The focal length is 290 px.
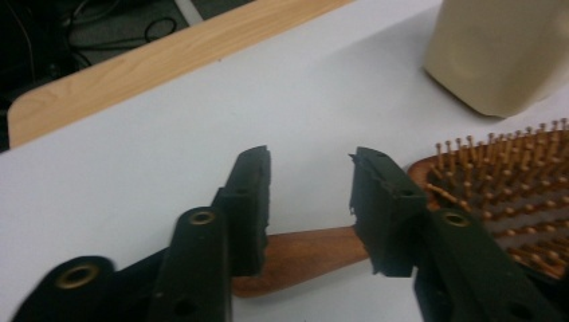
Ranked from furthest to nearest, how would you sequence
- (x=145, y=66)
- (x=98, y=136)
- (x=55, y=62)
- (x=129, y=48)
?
(x=129, y=48), (x=55, y=62), (x=145, y=66), (x=98, y=136)

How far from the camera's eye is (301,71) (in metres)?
0.248

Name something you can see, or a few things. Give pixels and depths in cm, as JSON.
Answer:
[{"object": "brush handle", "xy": [302, 258], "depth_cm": 15.2}]

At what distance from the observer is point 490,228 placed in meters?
0.138

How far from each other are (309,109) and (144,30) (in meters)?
1.440

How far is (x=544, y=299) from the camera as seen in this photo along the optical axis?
1.90 inches

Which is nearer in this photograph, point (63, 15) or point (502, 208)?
point (502, 208)

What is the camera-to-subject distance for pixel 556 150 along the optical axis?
15.9cm

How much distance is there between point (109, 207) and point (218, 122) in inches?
3.77

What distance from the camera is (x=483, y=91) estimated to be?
19.2cm

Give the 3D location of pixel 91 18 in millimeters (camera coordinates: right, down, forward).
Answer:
(-960, -714, 1438)

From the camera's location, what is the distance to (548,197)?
144 millimetres

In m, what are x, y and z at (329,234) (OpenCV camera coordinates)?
(0.024, 0.040, 0.159)

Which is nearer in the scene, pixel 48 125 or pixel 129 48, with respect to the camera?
pixel 48 125

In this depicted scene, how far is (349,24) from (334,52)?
0.042 metres

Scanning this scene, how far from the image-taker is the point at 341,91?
23.3 cm

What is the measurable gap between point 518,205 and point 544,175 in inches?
0.97

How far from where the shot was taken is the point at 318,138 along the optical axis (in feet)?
0.693
